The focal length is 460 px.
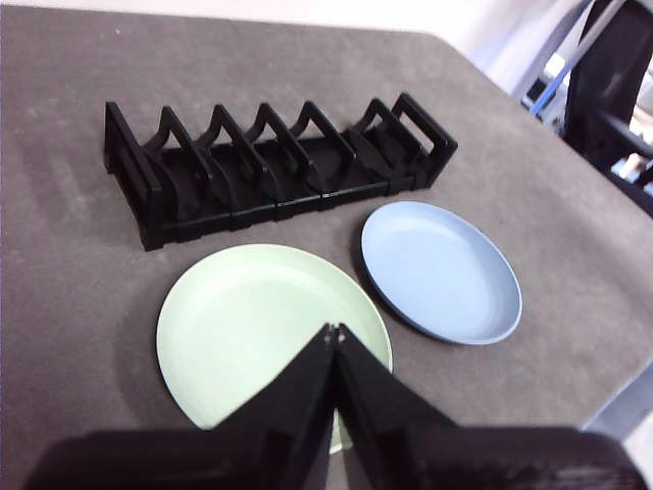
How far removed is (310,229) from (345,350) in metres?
0.411

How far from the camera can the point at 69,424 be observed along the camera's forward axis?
31.6cm

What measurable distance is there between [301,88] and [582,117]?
1.159m

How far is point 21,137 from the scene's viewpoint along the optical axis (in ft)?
1.504

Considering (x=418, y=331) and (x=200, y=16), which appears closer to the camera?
(x=418, y=331)

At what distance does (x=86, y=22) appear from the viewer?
2.032ft

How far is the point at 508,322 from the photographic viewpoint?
1.687 ft

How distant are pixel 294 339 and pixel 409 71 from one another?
26.03 inches

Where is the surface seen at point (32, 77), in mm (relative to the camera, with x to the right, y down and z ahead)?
(-336, -188, 517)

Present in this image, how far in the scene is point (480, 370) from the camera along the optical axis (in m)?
0.473

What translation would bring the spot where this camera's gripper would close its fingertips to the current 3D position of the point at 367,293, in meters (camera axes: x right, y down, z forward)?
(0.036, 0.024, 0.355)

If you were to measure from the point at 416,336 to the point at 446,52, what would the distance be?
2.565ft

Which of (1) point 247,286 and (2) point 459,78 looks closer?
(1) point 247,286

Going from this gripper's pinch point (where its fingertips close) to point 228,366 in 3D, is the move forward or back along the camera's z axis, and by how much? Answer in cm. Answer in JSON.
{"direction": "forward", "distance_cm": 24.7}

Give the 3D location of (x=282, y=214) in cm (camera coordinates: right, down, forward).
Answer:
(-5.7, -3.4, 50.4)

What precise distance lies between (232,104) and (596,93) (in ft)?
4.570

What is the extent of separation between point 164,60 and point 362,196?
12.91 inches

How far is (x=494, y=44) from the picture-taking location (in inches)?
51.50

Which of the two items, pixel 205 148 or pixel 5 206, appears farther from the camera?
pixel 205 148

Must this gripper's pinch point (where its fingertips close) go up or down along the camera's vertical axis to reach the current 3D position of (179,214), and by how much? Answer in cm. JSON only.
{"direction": "up", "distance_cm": 5.6}

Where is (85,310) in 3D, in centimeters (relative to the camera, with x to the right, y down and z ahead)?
(-19.8, 5.2, 37.1)

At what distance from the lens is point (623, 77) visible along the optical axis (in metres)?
1.612

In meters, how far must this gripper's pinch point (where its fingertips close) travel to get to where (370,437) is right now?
0.056

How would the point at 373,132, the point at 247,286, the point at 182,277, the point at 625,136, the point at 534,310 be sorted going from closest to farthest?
the point at 182,277
the point at 247,286
the point at 534,310
the point at 373,132
the point at 625,136

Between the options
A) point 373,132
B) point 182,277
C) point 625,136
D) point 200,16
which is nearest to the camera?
point 182,277

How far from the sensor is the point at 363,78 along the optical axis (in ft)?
2.646

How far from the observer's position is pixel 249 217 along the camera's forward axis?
47.8 centimetres
